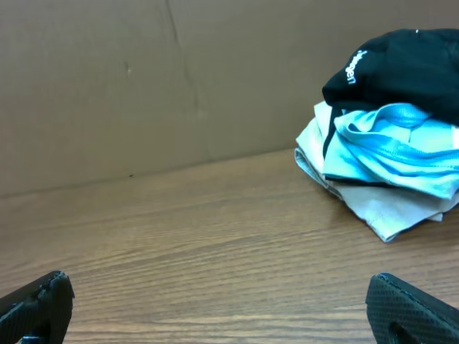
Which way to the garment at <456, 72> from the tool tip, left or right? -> Right.
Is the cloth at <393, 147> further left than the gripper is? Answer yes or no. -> No.
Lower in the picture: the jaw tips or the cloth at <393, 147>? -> The jaw tips.
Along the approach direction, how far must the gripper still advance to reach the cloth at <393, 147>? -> 0.235 m.
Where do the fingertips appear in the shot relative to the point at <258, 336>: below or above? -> Above.
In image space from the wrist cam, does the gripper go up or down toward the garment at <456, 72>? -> Up.
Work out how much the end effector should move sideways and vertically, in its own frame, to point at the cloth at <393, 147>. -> 0.178 m right, 0.038 m down.
